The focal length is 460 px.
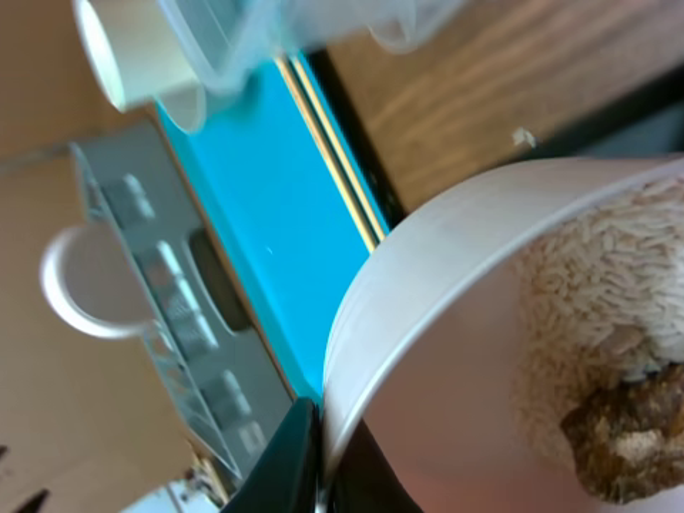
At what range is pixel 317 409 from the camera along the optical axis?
3.50 inches

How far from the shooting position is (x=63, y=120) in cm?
91.6

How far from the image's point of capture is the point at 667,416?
0.416 feet

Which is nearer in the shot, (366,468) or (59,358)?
(366,468)

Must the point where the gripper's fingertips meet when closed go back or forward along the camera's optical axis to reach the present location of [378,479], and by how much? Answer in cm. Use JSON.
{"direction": "back", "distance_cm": 3.3}

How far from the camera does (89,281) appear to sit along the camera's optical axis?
63.1 centimetres

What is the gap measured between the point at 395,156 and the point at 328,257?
0.128 metres

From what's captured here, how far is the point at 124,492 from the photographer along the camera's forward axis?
39.86 inches

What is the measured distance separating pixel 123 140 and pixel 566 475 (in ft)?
2.014

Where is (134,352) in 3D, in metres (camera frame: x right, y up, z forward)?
(-0.493, -0.228, 1.073)

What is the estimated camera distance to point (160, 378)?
1.086 meters

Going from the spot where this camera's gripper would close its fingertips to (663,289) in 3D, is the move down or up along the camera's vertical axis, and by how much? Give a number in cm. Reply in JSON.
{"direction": "up", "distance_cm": 2.6}

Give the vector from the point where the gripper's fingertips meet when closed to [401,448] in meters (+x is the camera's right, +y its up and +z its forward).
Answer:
(0.020, -0.016, 0.028)

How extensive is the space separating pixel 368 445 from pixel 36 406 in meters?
1.149

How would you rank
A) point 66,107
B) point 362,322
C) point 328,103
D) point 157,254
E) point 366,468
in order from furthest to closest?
point 66,107
point 157,254
point 328,103
point 362,322
point 366,468

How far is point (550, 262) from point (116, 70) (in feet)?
1.000

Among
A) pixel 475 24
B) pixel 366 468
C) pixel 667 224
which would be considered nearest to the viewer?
pixel 366 468

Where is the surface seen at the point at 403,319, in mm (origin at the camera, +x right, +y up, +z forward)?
(10, -10, 74)

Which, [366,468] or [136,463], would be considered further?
[136,463]

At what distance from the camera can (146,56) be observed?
0.312 meters

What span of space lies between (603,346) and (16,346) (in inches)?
45.34

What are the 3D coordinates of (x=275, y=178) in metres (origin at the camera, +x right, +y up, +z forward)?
(-0.056, 0.065, 0.385)

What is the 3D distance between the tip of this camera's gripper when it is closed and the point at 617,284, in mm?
86

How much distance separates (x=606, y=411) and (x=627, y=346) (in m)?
0.020

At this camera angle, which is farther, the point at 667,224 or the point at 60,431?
the point at 60,431

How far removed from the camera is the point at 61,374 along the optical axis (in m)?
0.994

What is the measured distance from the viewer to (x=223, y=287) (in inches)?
24.37
